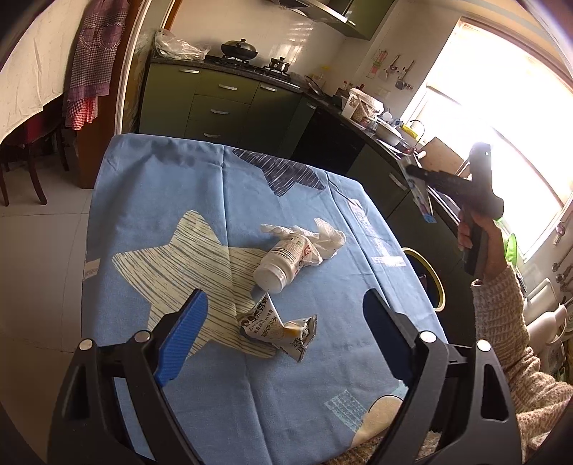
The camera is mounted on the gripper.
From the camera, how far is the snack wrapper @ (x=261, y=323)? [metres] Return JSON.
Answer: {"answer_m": 0.207}
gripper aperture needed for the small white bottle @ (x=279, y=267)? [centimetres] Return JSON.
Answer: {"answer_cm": 4.3}
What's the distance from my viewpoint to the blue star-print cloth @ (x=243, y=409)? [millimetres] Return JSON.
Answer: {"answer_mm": 162}
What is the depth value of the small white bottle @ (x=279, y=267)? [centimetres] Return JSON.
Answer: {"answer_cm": 25.7}
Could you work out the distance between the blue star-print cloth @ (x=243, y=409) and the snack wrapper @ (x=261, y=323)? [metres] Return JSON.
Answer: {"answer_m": 0.095}
